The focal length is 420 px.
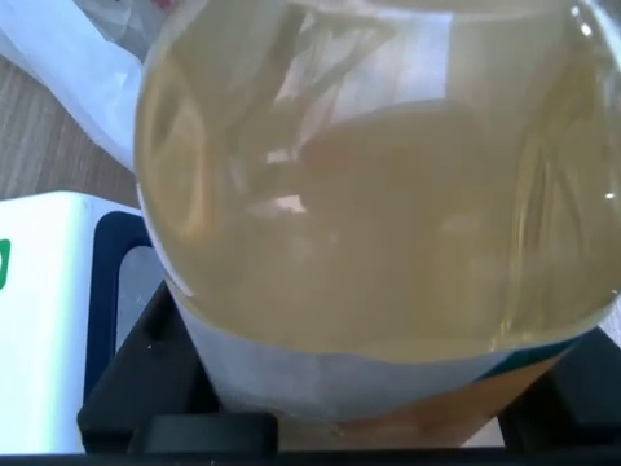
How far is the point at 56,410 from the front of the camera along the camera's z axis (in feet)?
0.447

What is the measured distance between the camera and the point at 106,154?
0.235 meters

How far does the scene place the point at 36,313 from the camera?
0.466 feet

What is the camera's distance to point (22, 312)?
5.65 inches

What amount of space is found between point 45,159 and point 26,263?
80 millimetres

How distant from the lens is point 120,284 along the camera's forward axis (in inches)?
6.48

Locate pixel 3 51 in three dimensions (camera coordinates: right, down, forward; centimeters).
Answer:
(-13.7, -8.1, 18.2)

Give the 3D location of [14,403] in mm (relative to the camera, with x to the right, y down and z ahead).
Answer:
(-98, 56, 135)

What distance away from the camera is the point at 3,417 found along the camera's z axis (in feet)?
0.442

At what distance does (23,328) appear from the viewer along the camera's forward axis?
14.2 centimetres

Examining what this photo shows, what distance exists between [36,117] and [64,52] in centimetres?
7.0

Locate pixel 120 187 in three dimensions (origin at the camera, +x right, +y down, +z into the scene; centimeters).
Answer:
(-11.1, -2.7, 24.1)

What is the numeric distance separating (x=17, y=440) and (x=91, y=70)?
0.132m

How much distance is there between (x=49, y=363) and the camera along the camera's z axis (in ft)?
0.455

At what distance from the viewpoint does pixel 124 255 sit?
16.8cm
